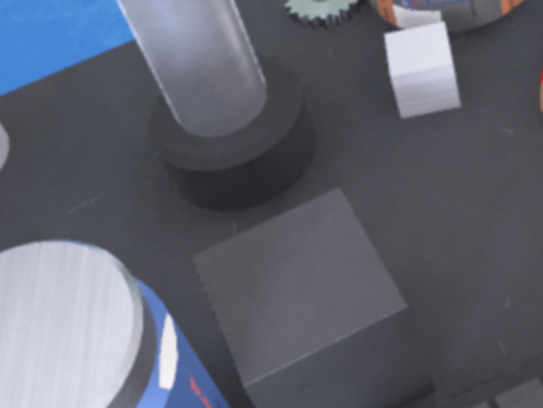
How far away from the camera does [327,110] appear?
473 mm

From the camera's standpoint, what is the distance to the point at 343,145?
0.457 metres

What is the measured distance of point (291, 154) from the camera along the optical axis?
436 millimetres

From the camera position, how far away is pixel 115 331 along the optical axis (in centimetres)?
28.0

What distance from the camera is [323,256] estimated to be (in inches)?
13.83

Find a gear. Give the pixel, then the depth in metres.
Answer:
[330, 8], 0.505 metres

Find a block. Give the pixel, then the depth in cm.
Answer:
[314, 325], 33.6 cm
